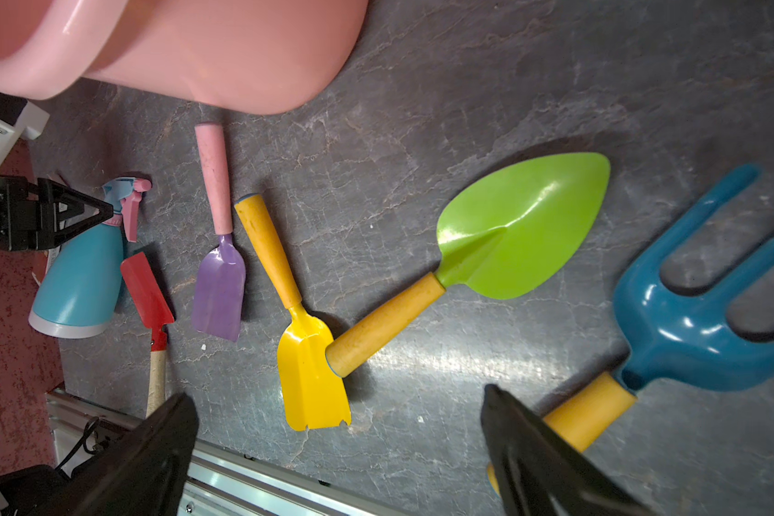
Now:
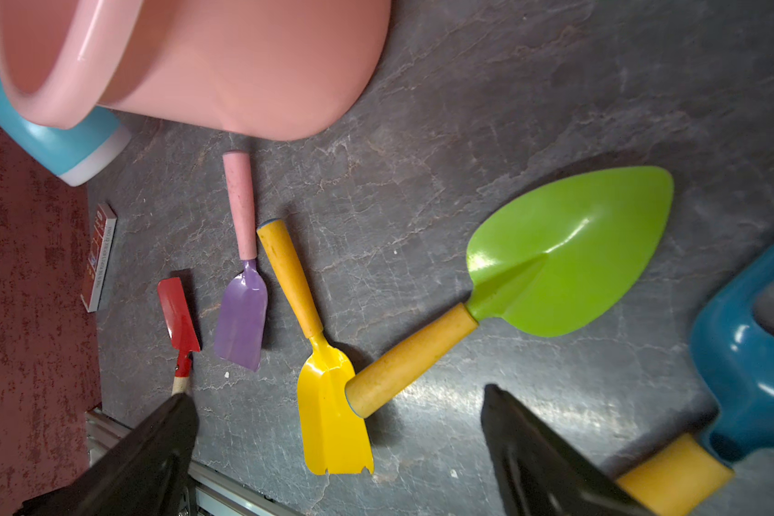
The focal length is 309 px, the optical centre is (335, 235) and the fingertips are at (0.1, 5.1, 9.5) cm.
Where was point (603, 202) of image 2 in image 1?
[555, 183]
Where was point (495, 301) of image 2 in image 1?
[460, 269]
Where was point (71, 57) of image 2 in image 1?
[56, 28]
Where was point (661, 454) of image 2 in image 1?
[586, 389]
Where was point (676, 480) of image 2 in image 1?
[595, 408]
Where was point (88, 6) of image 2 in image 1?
out of view
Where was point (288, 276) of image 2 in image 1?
[267, 250]
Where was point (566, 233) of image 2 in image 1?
[523, 210]
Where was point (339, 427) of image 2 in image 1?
[318, 388]
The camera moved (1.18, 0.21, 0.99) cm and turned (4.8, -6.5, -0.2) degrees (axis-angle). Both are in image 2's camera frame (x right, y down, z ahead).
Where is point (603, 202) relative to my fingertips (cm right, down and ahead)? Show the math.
Match in image 1: (555, 183)
Lens distortion: small
With the camera's turn undone = (555, 183) rotated by (-4.8, 6.5, 0.2) degrees = (610, 207)
Shift in x = 610 - 603 = 7 px, too small to triangulate
Depth by eye ≈ 15.7 cm
Right of the camera ≈ 13.7 cm
Down from the camera ≈ -1.5 cm
From the fingertips = (right, down, depth) - fingertips = (13.7, -1.5, 15.7) - (0.1, 5.1, 9.5) = (13.6, -6.6, 6.2) cm
Between the fingers? no
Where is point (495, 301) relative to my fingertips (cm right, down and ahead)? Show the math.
Match in image 1: (460, 269)
Lens distortion: small
With the camera's turn undone = (460, 269) rotated by (-4.8, 6.5, 0.2) degrees = (505, 299)
Shift in x = 505 - 495 = 10 px
Pixels from centre = 505 - 335 = 170 px
Depth = (focal length * move right - pixels from centre * move ahead) / shift = (309 * 1.18 - 170 * 0.99) / 10 = (364.62 - 168.3) / 10 = 196.32 / 10 = 19.6 cm
Right of the camera ≈ 10.1 cm
Down from the camera ≈ 3.9 cm
From the fingertips = (right, down, depth) - fingertips = (10.1, 3.9, 19.6) - (0.1, 5.1, 9.5) = (10.0, -1.2, 10.1) cm
Between the fingers? no
